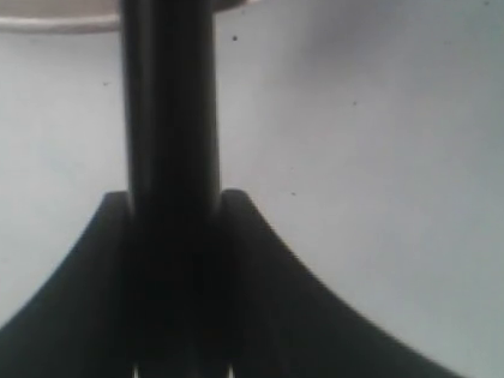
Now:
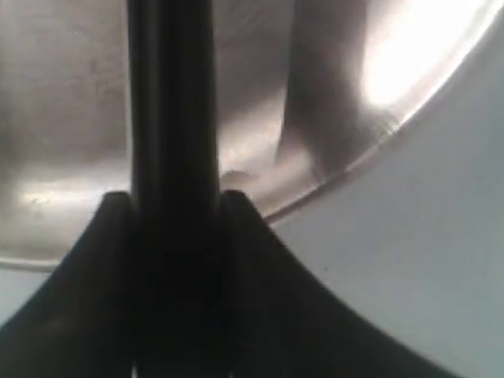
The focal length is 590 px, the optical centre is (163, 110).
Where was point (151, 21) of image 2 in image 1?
moved
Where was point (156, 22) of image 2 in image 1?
moved
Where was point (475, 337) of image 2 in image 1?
out of view
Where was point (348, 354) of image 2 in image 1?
on the gripper
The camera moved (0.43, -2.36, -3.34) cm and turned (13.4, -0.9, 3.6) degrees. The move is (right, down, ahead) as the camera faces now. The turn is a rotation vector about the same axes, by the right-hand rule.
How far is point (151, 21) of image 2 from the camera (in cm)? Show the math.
Same point in image 1: it moved, so can't triangulate
Depth ≈ 10.1 cm
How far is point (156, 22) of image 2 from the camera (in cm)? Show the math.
Same point in image 1: it moved, so can't triangulate
Depth ≈ 10.0 cm
